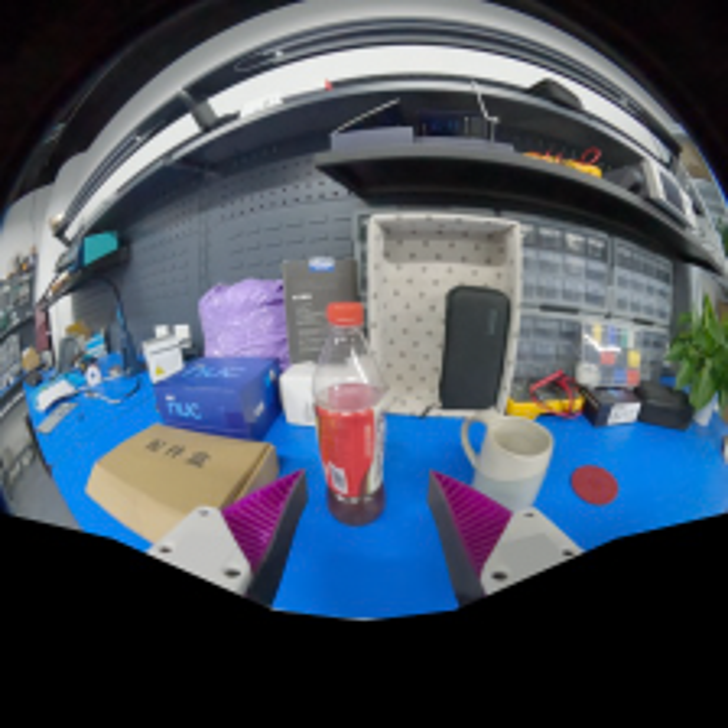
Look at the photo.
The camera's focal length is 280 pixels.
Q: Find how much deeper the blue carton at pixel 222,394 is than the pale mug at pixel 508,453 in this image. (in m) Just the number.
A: 0.160
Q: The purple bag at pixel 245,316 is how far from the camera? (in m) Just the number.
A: 0.549
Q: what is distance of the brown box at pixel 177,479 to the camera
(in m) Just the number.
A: 0.247
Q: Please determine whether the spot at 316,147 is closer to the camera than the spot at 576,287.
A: no
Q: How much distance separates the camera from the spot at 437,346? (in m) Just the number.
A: 0.509
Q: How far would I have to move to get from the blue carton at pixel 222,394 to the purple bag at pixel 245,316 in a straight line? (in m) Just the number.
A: 0.212
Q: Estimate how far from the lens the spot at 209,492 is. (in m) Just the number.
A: 0.237
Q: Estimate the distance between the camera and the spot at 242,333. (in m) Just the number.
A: 0.553
